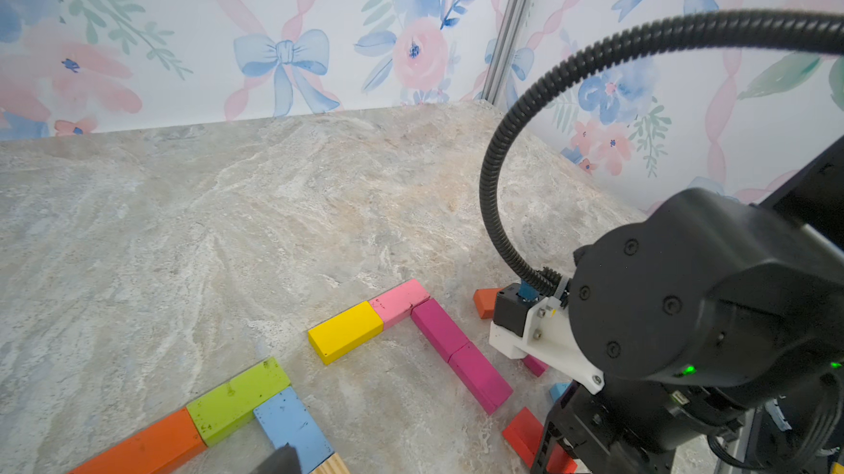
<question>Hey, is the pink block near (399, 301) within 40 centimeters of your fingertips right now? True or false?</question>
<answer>True</answer>
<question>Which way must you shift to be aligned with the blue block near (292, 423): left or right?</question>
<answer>Confirmed: left.</answer>
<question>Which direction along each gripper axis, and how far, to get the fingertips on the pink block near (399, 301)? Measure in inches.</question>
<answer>The hand-frame displacement from the fingertips to the pink block near (399, 301) is 2.2 inches to the left, 3.1 inches down and 8.3 inches forward.</answer>
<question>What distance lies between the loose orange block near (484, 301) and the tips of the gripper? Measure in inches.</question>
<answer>Around 10.1 inches to the loose orange block near (484, 301).</answer>
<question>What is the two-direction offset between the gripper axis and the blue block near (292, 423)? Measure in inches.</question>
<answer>The in-plane displacement from the gripper axis to the blue block near (292, 423) amounts to 4.5 inches to the left and 4.0 inches down.</answer>
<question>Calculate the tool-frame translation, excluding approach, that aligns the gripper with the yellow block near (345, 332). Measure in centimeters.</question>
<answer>To center the yellow block near (345, 332) on the tool axis, the gripper moves 9.6 centimeters to the left and 8.2 centimeters down.</answer>
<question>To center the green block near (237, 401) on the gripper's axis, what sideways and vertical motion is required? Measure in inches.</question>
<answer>Aligning the claw with the green block near (237, 401) in the end effector's frame takes 6.0 inches to the left and 3.5 inches down.</answer>
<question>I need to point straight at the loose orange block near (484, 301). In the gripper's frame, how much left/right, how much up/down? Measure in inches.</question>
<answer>Aligning the claw with the loose orange block near (484, 301) in the tool frame takes 1.2 inches to the right and 3.7 inches down.</answer>
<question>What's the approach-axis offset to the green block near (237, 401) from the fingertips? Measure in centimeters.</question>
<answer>About 10.3 centimeters, forward only.</answer>
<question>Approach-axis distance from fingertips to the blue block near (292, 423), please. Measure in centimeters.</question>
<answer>9.7 centimeters.</answer>
